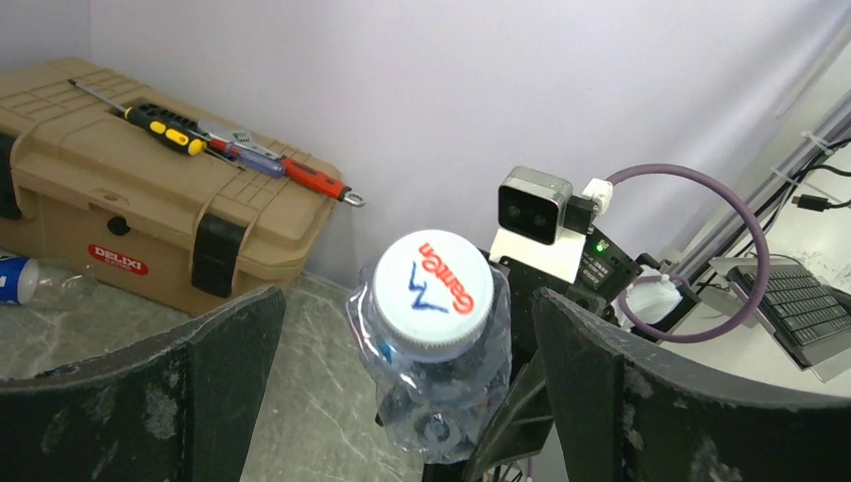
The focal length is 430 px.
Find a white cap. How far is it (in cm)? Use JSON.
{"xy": [433, 283], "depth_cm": 12.7}
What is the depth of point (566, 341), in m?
0.114
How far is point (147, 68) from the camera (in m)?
0.671
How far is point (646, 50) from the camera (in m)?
0.595
